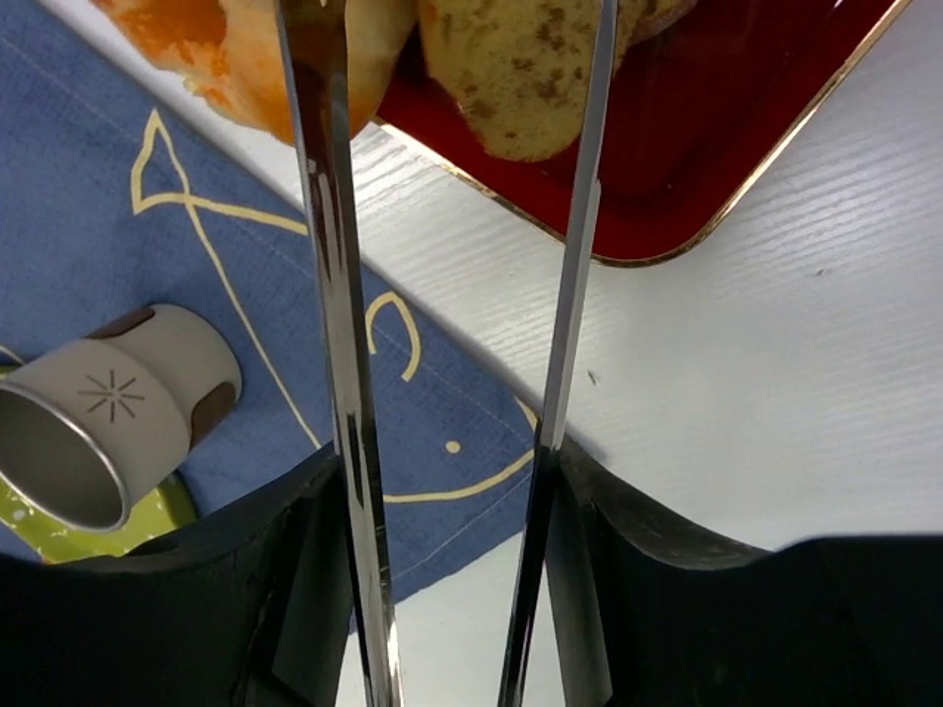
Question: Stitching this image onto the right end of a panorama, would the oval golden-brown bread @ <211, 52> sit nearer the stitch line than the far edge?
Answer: yes

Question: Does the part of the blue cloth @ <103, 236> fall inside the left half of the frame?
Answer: yes

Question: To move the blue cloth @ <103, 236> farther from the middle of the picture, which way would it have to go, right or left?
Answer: left

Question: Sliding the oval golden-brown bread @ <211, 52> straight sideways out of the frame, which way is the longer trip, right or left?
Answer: right

